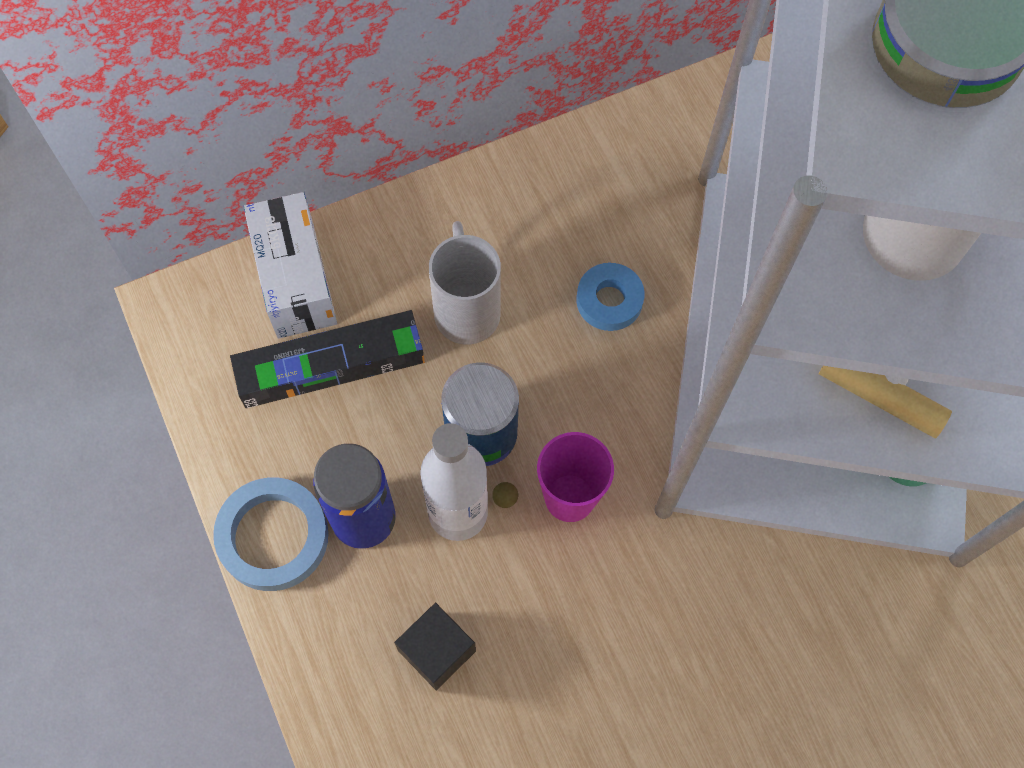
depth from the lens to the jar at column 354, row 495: 115 cm
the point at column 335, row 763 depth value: 121 cm
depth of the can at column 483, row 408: 122 cm
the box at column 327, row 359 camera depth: 131 cm
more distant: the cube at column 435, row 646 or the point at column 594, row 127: The point at column 594, row 127
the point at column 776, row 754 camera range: 122 cm
